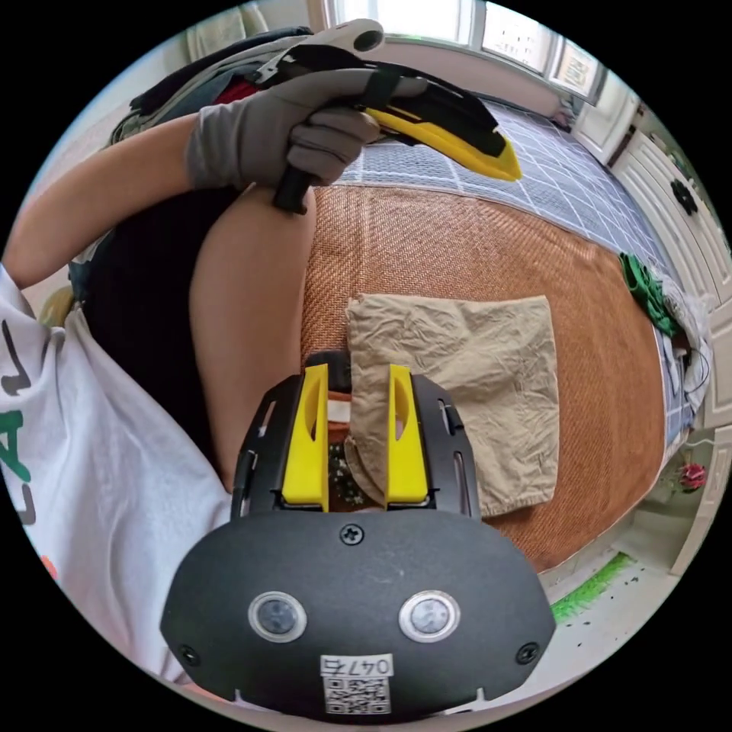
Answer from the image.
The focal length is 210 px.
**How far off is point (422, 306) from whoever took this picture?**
277 millimetres from the camera.

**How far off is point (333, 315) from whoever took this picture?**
311 millimetres from the camera.

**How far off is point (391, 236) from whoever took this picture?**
341 millimetres from the camera.

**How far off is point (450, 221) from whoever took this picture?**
354 millimetres from the camera.

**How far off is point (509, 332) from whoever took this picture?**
270 millimetres from the camera.

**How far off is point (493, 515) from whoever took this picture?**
219 millimetres from the camera.

